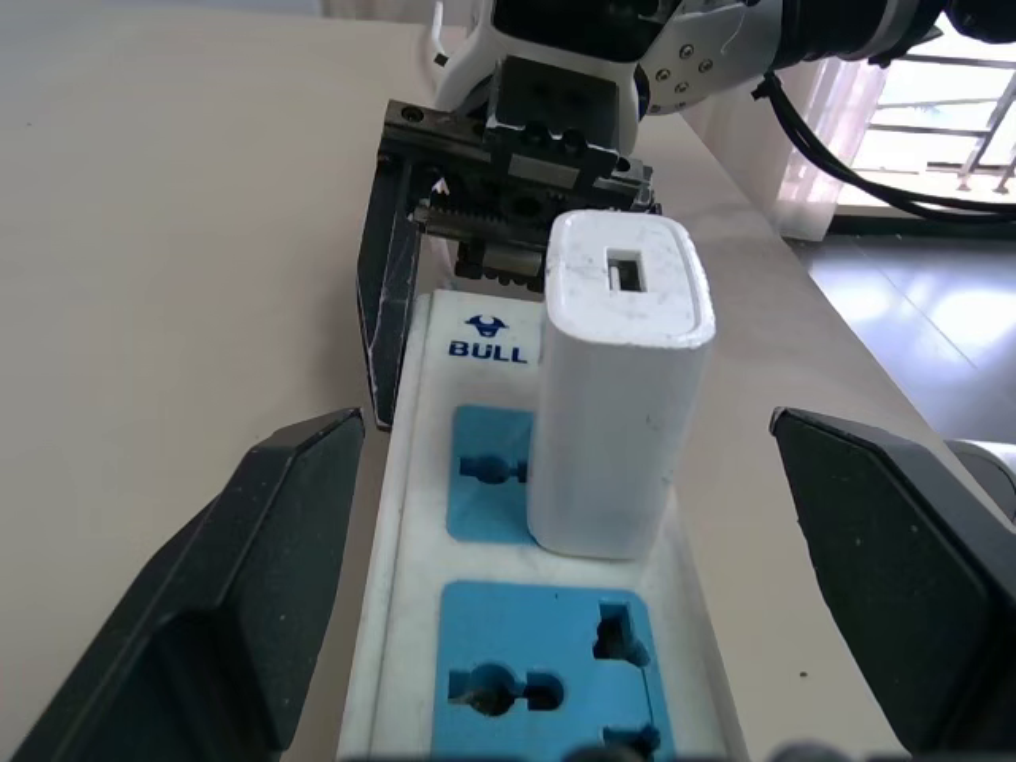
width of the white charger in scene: 2.2 centimeters
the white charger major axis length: 5.9 centimeters
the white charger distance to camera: 8.8 centimeters
